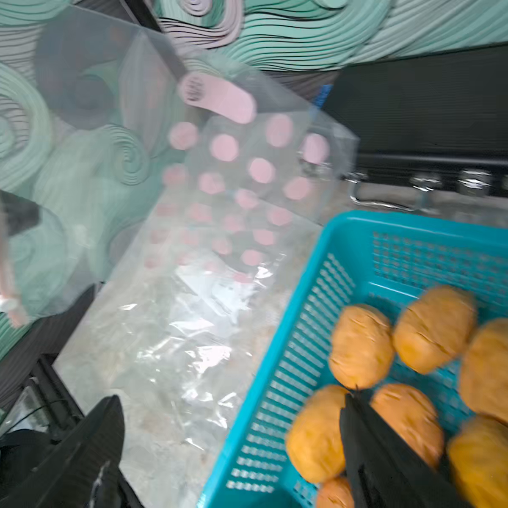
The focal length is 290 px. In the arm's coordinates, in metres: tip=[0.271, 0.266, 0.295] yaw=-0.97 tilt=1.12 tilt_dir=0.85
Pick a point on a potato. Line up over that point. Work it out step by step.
Potato: at (314, 443)
Where the gripper would land: (355, 447)
Offset right in the image ≈ -0.031 m
Offset up in the image ≈ 0.002 m
Image right, in the arm's axes = (cos(yaw), sin(yaw)) = (cos(-0.97), sin(-0.97)) = (0.565, -0.825)
Image up, in the arm's axes = (-sin(yaw), cos(yaw)) = (0.825, 0.565)
Move = offset right × image right + offset up × image up = -0.031 × (0.565, -0.825) + 0.002 × (0.825, 0.565) = (-0.016, 0.027) m
Target = tip + move = (0.271, 0.266) + (-0.016, 0.027) = (0.255, 0.293) m
Length of the move = √((-0.016)² + 0.027²) = 0.031 m
Lined up already (within 0.02 m)? 0.031 ≥ 0.02, so no
